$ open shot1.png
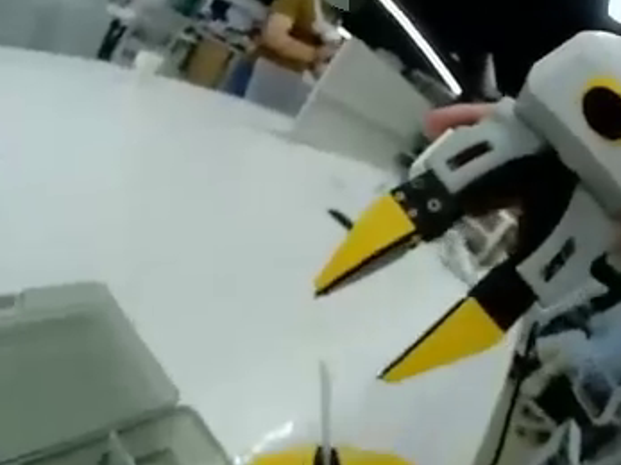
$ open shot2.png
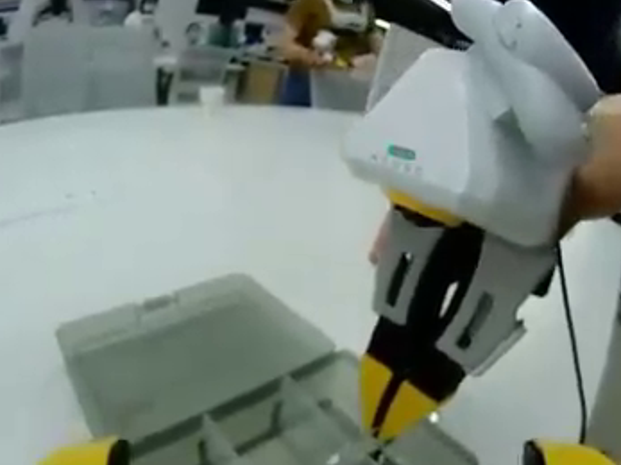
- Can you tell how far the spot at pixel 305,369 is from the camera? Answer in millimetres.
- 219 mm
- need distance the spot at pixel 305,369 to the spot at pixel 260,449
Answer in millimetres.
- 60 mm
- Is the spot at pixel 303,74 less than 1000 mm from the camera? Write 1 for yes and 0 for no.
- 0
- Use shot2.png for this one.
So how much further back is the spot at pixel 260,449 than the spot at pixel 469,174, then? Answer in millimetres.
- 115 mm
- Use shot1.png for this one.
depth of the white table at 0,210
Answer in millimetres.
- 274 mm
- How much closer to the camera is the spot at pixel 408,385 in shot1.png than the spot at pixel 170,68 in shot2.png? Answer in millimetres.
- 2217 mm
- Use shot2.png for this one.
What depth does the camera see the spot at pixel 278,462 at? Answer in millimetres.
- 200 mm
